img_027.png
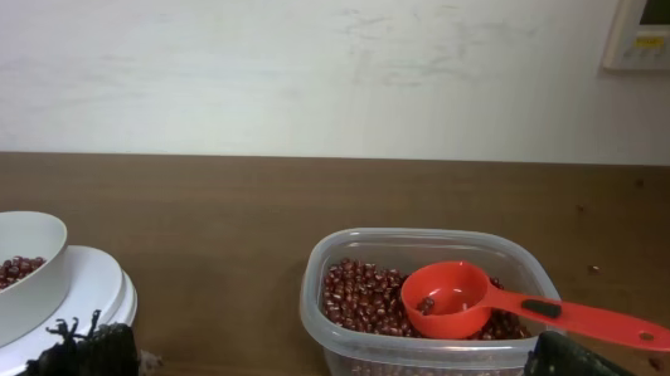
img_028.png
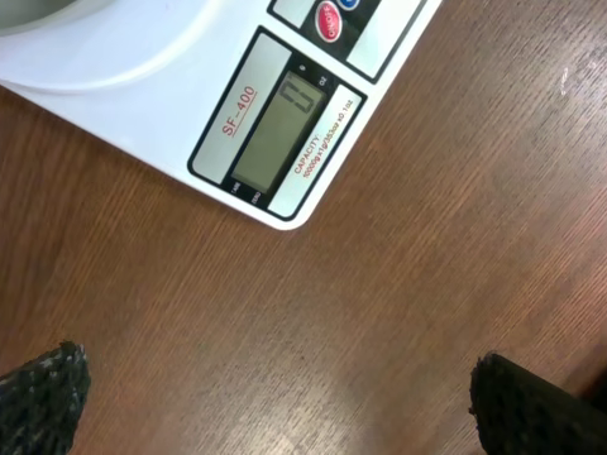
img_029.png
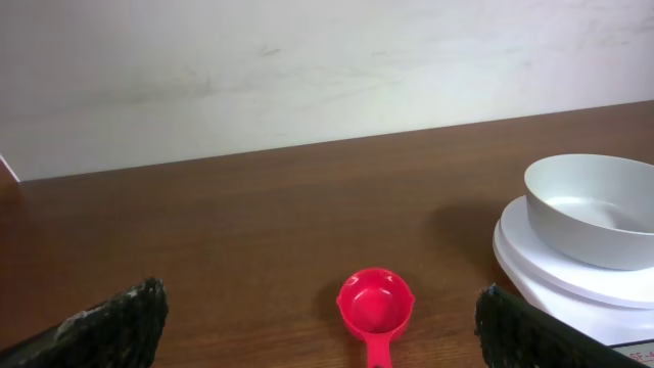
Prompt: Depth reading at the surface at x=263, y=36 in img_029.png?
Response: The surface at x=263, y=36 in img_029.png has a depth from the camera of 0.533 metres.

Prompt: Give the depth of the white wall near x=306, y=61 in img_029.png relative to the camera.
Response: The camera depth at the white wall near x=306, y=61 in img_029.png is 0.557 metres.

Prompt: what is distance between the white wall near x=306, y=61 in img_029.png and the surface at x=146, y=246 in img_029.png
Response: Between the white wall near x=306, y=61 in img_029.png and the surface at x=146, y=246 in img_029.png, the distance is 0.371 metres.

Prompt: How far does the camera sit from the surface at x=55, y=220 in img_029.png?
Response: The camera is separated from the surface at x=55, y=220 in img_029.png by 0.479 metres.

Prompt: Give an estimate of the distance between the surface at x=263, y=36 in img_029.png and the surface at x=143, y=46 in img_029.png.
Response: The segment joining the surface at x=263, y=36 in img_029.png and the surface at x=143, y=46 in img_029.png has a length of 0.192 metres.

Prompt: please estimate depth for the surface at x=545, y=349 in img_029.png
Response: The surface at x=545, y=349 in img_029.png sits 0.069 metres from the camera.

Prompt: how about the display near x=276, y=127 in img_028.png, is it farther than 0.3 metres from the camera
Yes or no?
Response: no

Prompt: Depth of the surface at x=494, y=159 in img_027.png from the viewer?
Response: From where the picture was taken, the surface at x=494, y=159 in img_027.png is about 0.620 metres away.

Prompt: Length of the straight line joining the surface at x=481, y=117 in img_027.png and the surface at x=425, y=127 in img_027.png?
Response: The surface at x=481, y=117 in img_027.png and the surface at x=425, y=127 in img_027.png sit about 0.082 metres from each other.

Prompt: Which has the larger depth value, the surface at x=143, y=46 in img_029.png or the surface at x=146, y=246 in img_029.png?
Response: Measured from the camera, the farther of the surface at x=143, y=46 in img_029.png and the surface at x=146, y=246 in img_029.png is the surface at x=143, y=46 in img_029.png.

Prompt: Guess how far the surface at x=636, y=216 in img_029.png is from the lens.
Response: Looking through the camera, the surface at x=636, y=216 in img_029.png is about 0.290 metres away.

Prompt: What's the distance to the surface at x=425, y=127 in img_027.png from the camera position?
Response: Measured from the camera, the surface at x=425, y=127 in img_027.png is 0.605 metres away.

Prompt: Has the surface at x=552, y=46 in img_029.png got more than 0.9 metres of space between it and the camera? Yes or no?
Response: no

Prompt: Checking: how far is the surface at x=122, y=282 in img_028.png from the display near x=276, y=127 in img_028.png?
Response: The surface at x=122, y=282 in img_028.png and the display near x=276, y=127 in img_028.png sit about 0.117 metres from each other.

